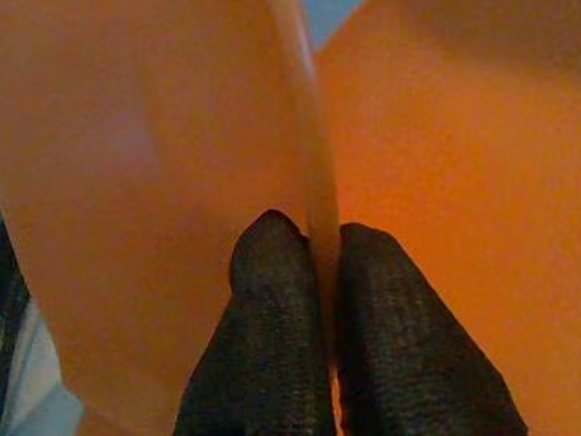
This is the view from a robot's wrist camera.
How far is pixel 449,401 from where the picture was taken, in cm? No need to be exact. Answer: around 6 centimetres
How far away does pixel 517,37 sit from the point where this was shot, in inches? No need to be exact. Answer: around 7 inches
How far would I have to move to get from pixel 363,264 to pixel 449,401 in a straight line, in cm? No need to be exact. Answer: around 2 centimetres
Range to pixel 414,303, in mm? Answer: around 71 millimetres
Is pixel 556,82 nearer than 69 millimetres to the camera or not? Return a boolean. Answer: false
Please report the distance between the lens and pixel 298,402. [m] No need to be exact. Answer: around 0.06 metres
